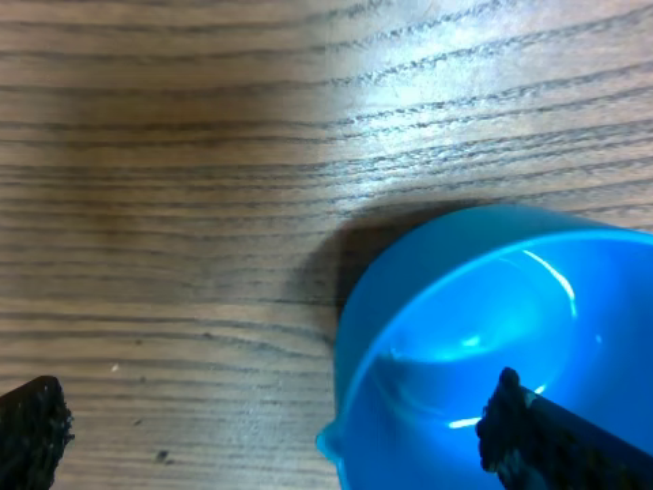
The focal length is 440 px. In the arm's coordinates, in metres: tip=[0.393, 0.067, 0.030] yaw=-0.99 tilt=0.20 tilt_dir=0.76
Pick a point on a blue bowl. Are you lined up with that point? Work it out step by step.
Blue bowl: pixel (570, 298)
Going straight down, the gripper lands at: (285, 321)
Gap right in the image ≈ 0.083 m
Gap up in the image ≈ 0.010 m
Image right, in the arm's axes = (cos(yaw), sin(yaw)) = (cos(-0.99), sin(-0.99)) = (0.549, -0.836)
Image up, in the arm's axes = (-sin(yaw), cos(yaw)) = (0.836, 0.549)
Move = gap right × image right + gap up × image up = 0.083 × (0.549, -0.836) + 0.010 × (0.836, 0.549) = (0.054, -0.064) m
Target = tip + move = (0.393, 0.067) + (0.054, -0.064) = (0.447, 0.003) m
Distance to move = √(0.054² + (-0.064)²) = 0.084 m
Lined up (within 0.02 m)? 0.084 ≥ 0.02, so no
